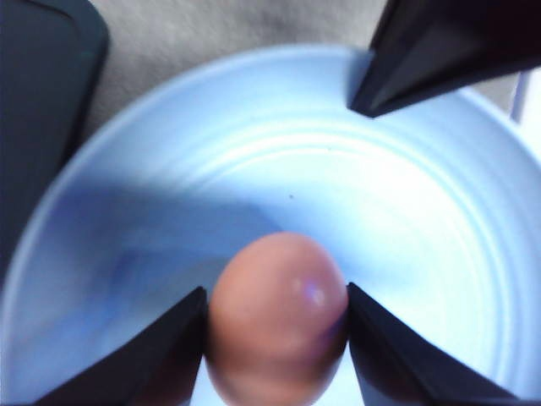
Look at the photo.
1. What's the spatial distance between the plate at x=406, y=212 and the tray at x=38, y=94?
19.8 cm.
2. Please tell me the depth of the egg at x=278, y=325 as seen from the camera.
10.2 cm.
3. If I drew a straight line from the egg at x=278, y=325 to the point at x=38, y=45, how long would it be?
20.2 cm.
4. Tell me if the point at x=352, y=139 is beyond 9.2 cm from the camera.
Yes.
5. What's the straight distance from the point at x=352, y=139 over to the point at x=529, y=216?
8.5 cm.
